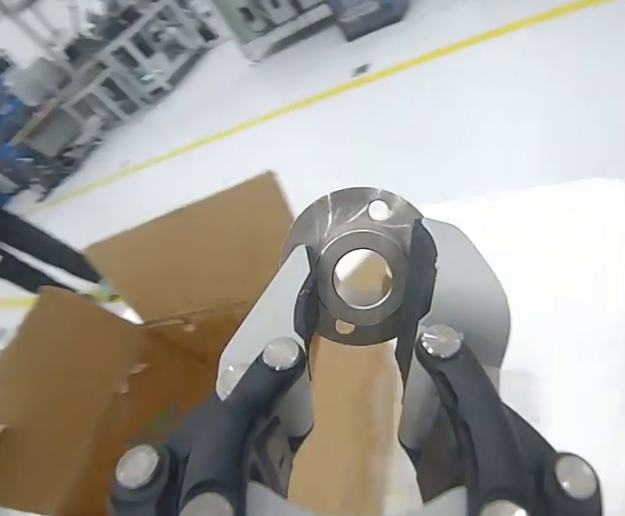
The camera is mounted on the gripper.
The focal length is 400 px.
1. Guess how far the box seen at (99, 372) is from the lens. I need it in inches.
20.1 in.
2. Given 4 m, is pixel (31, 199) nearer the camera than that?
no
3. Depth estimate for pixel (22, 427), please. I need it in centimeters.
That's 44.9 cm.
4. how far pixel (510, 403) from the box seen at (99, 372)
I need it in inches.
~18.6 in
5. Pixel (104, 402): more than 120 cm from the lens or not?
no
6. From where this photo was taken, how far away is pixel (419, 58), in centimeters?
219.7 cm, roughly.
